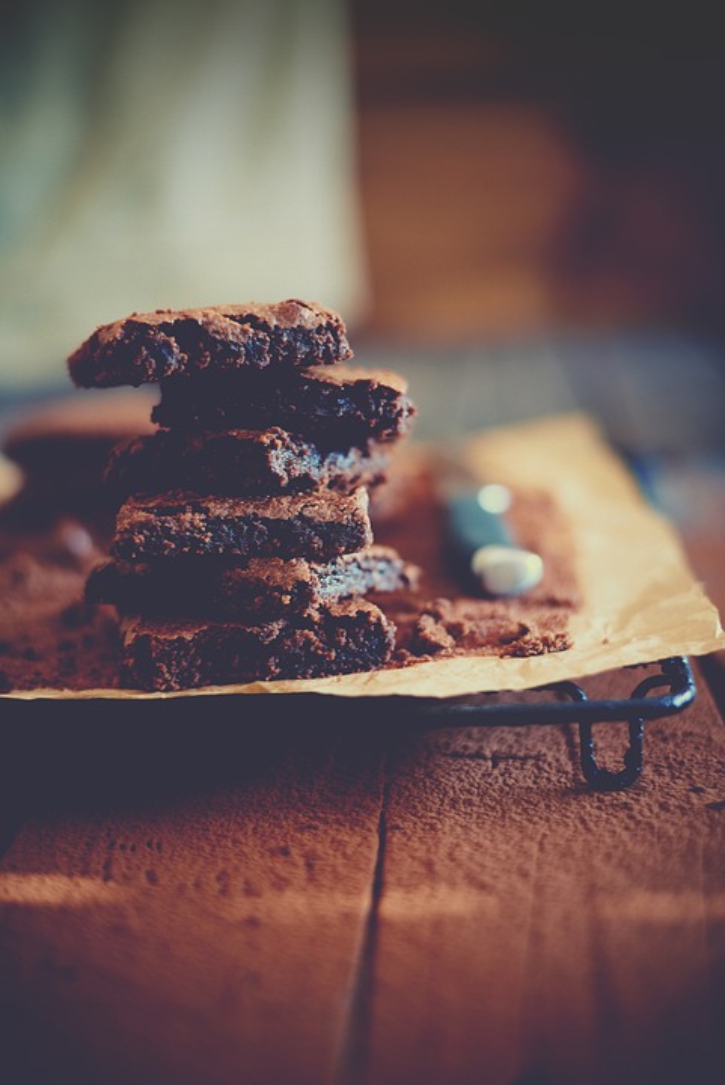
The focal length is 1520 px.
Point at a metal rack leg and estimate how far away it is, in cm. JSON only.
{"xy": [606, 773], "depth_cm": 33.2}
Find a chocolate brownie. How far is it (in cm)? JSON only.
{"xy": [246, 585], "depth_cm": 34.0}
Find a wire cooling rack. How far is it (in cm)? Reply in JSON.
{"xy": [585, 716], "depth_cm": 31.5}
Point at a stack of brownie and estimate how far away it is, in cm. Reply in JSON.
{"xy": [247, 498], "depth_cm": 34.5}
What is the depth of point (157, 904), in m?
0.30
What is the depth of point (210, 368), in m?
0.34
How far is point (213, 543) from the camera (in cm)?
34.0
